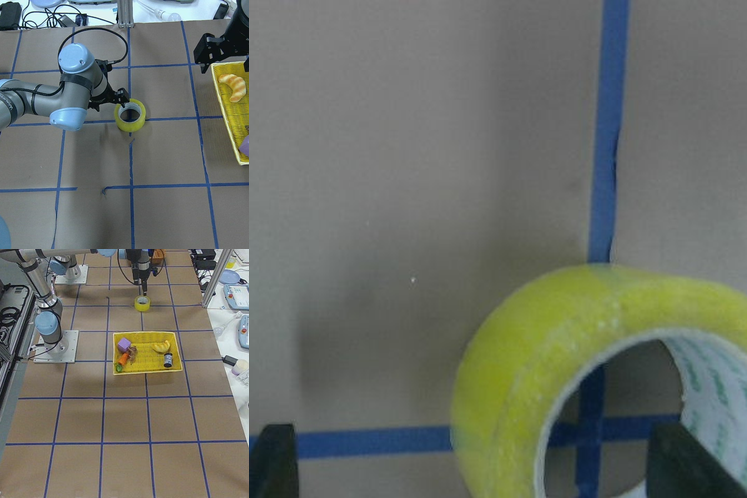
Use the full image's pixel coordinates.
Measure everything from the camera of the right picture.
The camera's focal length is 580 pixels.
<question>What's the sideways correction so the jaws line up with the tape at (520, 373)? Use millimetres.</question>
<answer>14 to the right</answer>
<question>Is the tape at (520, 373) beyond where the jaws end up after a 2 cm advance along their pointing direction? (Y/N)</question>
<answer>N</answer>
